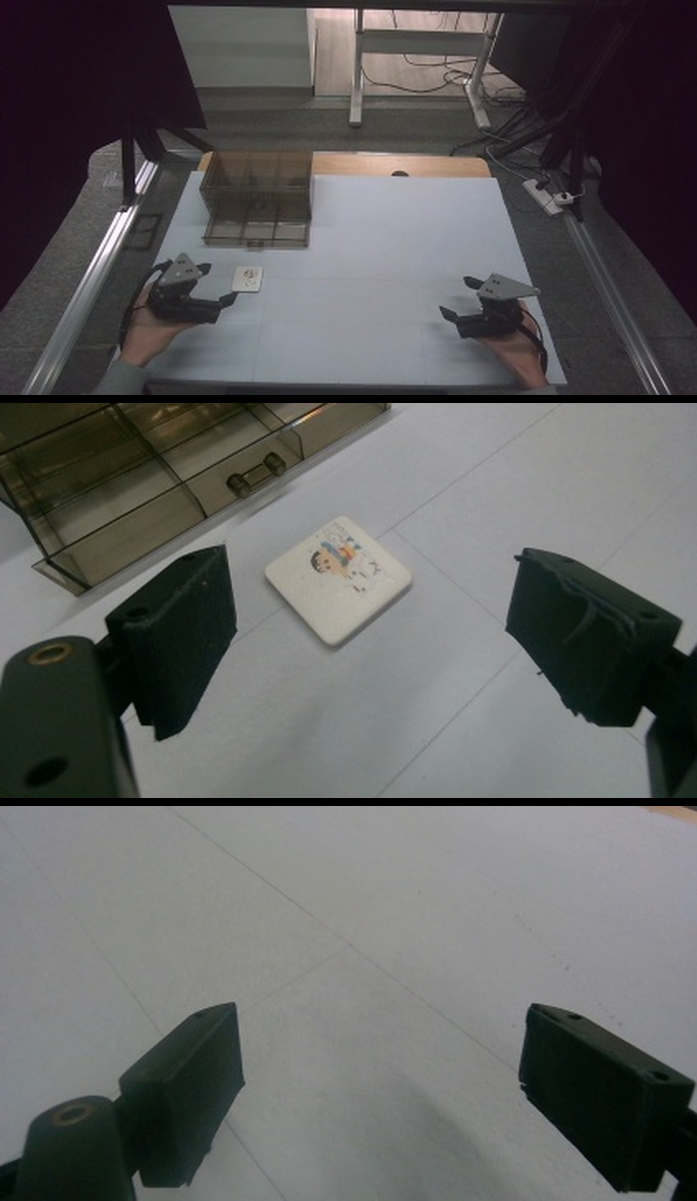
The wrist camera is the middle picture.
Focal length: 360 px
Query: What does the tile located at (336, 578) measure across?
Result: 5.6 cm wide.
